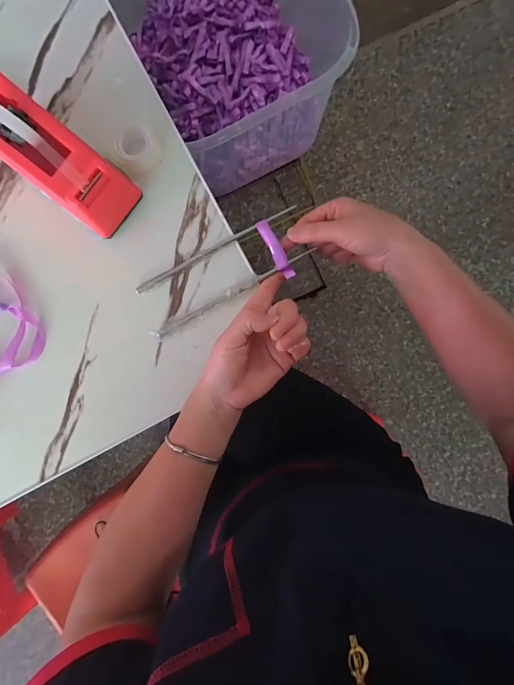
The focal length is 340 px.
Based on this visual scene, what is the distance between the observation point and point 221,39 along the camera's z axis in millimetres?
634

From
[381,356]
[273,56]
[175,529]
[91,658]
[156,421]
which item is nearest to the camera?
[91,658]

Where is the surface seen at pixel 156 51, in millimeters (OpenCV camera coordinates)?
(-185, -537, 632)

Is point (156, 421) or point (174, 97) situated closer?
point (156, 421)

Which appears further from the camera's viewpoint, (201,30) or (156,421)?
(201,30)

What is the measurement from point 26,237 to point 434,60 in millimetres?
1364

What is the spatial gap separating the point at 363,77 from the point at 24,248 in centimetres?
123.4

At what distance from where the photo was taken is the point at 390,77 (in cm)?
110.8

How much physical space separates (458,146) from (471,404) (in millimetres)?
1094

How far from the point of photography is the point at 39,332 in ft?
1.163

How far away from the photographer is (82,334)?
35.5 centimetres

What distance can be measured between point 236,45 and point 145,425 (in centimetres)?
69.4

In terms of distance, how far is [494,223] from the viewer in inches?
43.05

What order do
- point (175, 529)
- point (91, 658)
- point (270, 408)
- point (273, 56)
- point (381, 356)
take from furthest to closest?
point (381, 356) → point (273, 56) → point (270, 408) → point (175, 529) → point (91, 658)

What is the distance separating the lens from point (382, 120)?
1112mm

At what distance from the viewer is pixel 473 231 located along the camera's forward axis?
108.6 centimetres

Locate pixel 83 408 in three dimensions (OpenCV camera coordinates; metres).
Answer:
(-0.180, 0.068, 0.356)

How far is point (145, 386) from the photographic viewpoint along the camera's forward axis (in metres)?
0.361

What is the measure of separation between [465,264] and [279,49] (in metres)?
0.832

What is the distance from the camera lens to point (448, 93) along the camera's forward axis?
1114 millimetres

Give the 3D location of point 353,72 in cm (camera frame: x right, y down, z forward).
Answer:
(31.6, -88.3, 112.1)

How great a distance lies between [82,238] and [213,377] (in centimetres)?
20.0

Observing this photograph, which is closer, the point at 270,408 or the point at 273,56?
the point at 270,408
